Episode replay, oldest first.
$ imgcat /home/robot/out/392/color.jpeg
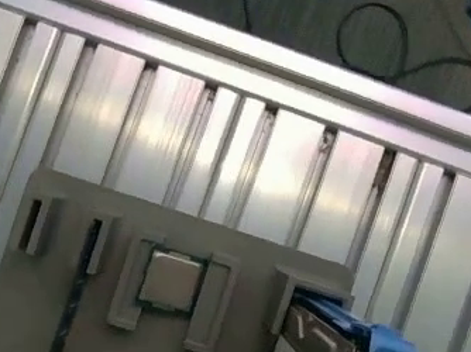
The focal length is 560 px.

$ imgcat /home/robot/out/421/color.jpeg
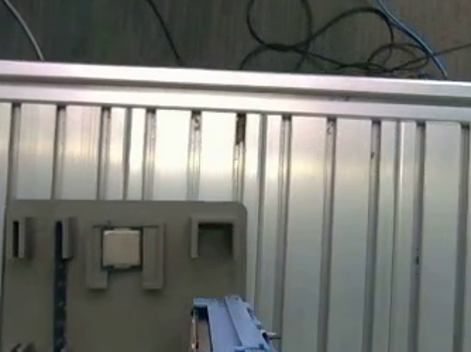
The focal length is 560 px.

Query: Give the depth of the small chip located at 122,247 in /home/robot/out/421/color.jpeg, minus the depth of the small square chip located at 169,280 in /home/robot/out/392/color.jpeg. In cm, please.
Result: 14.6 centimetres
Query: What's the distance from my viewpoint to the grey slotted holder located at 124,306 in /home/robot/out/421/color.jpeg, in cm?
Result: 48.1 centimetres
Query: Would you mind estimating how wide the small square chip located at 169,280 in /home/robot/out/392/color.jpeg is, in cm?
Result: 3.2 centimetres
